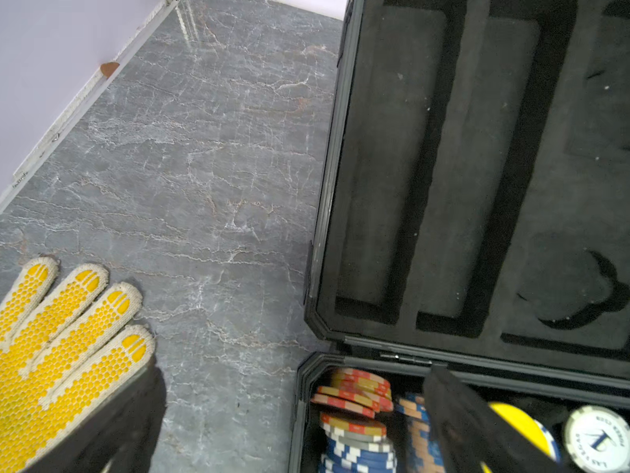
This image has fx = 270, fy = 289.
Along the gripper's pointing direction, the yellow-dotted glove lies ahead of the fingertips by 2.8 inches.
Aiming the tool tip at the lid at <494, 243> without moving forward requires 4.8 inches right and 0.5 inches up.
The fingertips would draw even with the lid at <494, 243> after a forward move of 3.0 inches.
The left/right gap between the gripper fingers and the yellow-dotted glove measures 7.0 inches left.
